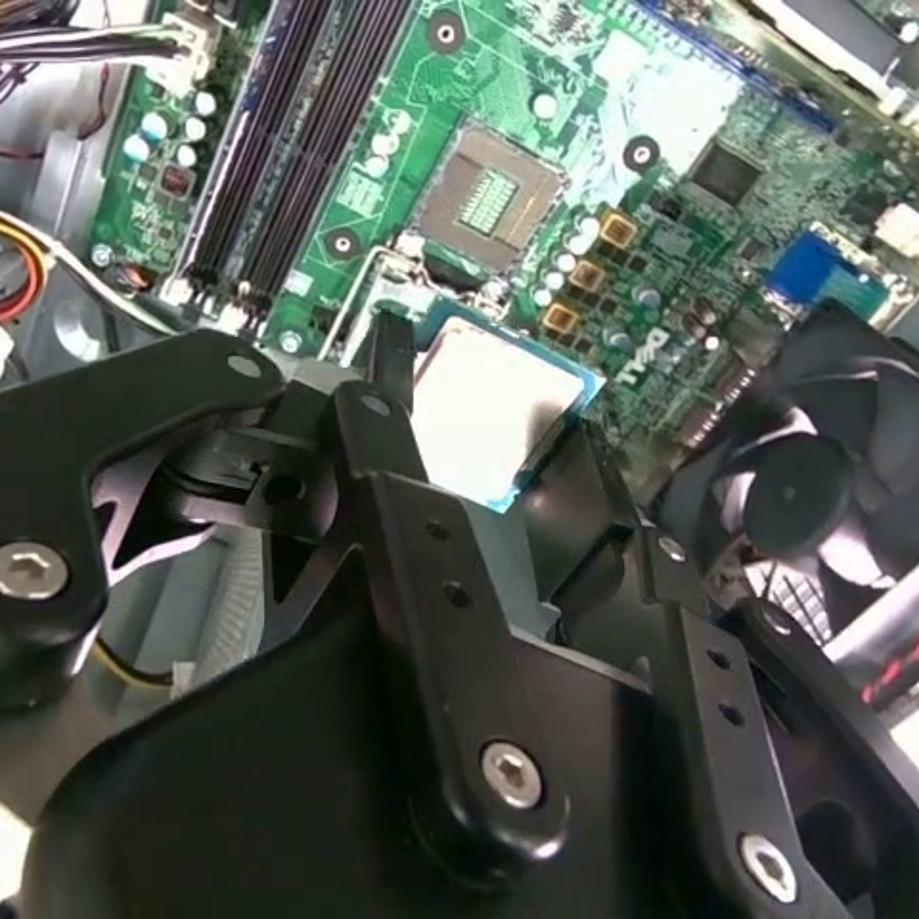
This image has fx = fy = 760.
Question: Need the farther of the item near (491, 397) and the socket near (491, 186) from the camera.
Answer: socket

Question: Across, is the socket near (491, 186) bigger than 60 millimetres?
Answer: no

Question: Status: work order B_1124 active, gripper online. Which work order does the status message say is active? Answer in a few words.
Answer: Work order B_1124

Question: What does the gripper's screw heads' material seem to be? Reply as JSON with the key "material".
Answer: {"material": "metal"}

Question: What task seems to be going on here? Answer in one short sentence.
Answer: A gripper is installing or removing a processor on a computer motherboard.

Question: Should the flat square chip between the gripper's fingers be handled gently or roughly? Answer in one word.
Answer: Gently

